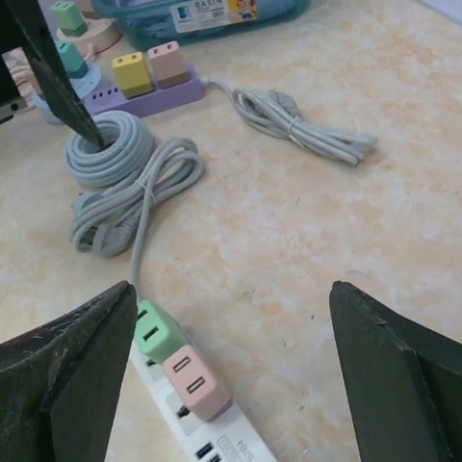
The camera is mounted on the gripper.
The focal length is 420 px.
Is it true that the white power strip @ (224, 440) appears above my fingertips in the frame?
no

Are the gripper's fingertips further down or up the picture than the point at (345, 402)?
up

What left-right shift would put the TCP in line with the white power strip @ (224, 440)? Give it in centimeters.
left: 1.2cm

